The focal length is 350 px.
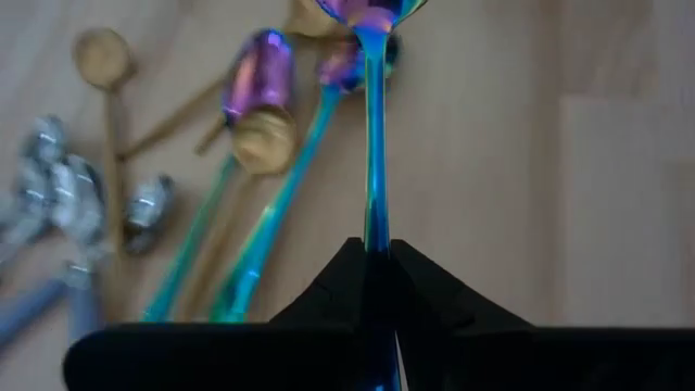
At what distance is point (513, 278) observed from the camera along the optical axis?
0.556 feet

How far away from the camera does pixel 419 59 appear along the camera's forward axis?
21.9 cm

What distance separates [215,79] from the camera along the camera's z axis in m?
0.23

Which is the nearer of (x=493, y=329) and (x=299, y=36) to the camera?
(x=493, y=329)

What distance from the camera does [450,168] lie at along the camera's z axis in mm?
192

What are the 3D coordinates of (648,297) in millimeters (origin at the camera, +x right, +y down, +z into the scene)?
(137, 45, 159)

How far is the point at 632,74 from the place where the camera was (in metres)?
0.20

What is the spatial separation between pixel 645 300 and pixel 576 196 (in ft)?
0.18

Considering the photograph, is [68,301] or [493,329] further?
[68,301]

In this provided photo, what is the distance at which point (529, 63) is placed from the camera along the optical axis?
208mm

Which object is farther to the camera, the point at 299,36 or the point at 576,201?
the point at 299,36

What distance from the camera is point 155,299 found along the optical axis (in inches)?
7.42

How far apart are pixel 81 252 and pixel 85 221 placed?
0.064 ft

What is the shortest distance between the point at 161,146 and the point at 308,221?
11.2cm

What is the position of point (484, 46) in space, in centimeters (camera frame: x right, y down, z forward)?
(8.3, -9.5, 21.6)

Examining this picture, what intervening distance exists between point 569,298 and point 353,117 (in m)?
0.15

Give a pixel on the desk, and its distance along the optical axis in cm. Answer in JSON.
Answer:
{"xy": [608, 163], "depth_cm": 18.2}

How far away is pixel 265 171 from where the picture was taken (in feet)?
0.66
